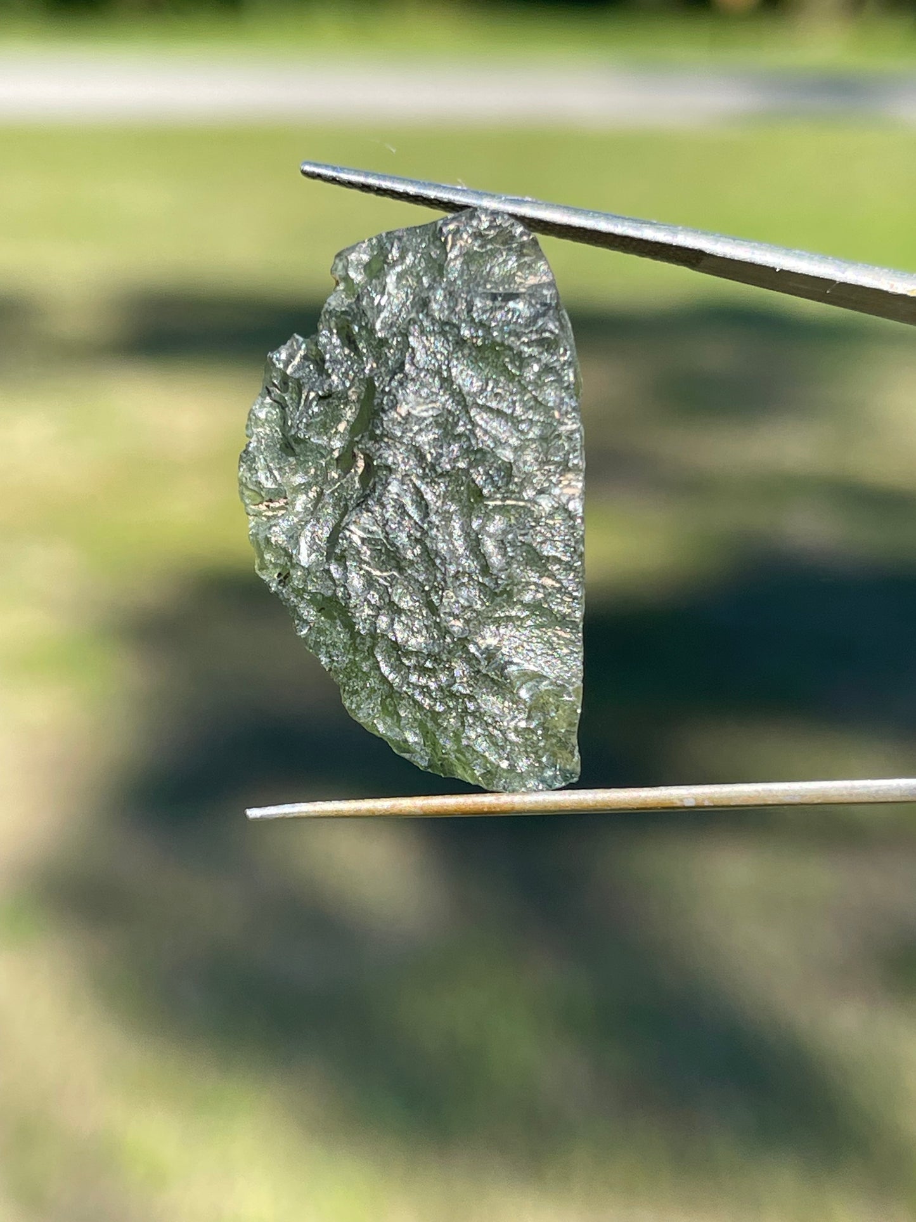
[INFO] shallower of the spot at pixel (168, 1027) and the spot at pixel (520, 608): spot at pixel (520, 608)
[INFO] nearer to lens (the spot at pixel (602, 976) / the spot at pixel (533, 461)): spot at pixel (533, 461)
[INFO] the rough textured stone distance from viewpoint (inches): 3.8
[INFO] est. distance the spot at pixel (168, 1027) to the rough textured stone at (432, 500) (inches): 1.5
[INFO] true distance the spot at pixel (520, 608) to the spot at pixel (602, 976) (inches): 1.4
